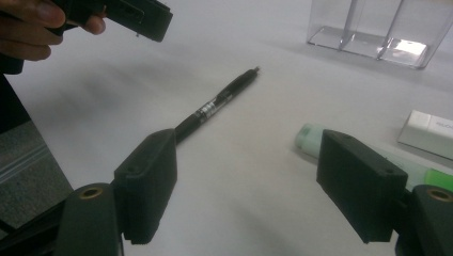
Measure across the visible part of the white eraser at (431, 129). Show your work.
Actual size ≈ 2.4 cm
Opposite edges: (424, 150), (436, 116)
Size in the image = √((436 - 424)² + (150 - 116)²) = 36 px
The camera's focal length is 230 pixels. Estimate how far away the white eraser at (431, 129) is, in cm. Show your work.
Depth = focal length × actual size / size in the image = 230 × 2.4 / 36 = 15.3 cm
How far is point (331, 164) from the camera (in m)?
0.091
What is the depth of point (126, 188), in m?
0.066
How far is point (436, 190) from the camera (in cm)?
6.3
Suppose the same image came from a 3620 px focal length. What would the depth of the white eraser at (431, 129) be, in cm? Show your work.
Depth = focal length × actual size / size in the image = 3620 × 2.4 / 36 = 241.3 cm
